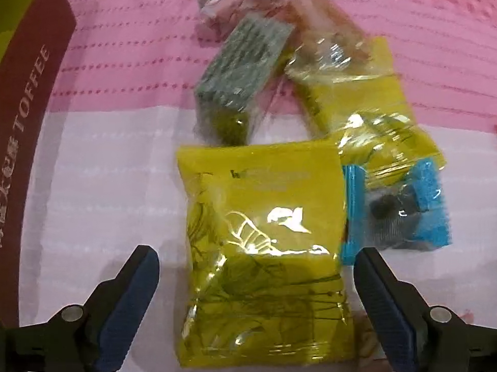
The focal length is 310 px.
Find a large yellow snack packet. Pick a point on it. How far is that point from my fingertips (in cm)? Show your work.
Where the fingertips would meet: pixel (253, 247), depth ≈ 13.1 cm
Large yellow snack packet: pixel (266, 208), depth ≈ 11.5 cm
Ahead = object depth - fingertip depth = 11.5 - 13.1 = -1.6 cm
Right of the fingertips ≈ 0.5 cm
Down from the fingertips ≈ -1.9 cm
Distance = sqrt(ahead^2 + right^2 + down^2) = sqrt((-1.6)^2 + 0.5^2 + (-1.9)^2) = 2.5 cm
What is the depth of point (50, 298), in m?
0.114
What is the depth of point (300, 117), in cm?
16.1
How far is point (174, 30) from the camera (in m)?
0.184
